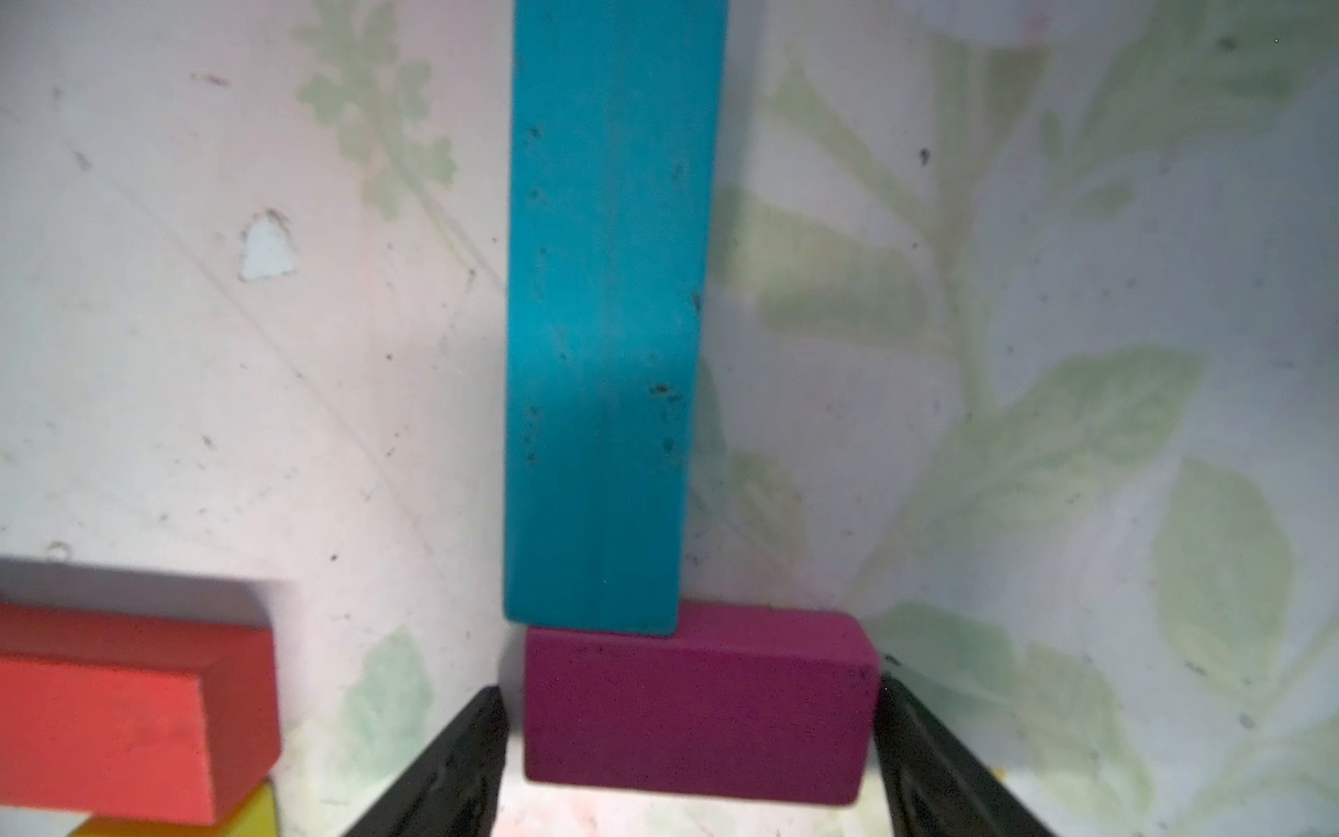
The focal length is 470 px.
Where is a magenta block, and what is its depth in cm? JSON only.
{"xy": [732, 707], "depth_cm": 8.0}
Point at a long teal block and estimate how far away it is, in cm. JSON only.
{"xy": [616, 88], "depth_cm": 6.5}
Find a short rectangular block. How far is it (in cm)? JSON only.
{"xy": [137, 702], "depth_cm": 8.2}
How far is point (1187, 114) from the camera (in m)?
0.077
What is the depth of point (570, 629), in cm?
7.9
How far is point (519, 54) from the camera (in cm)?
6.5
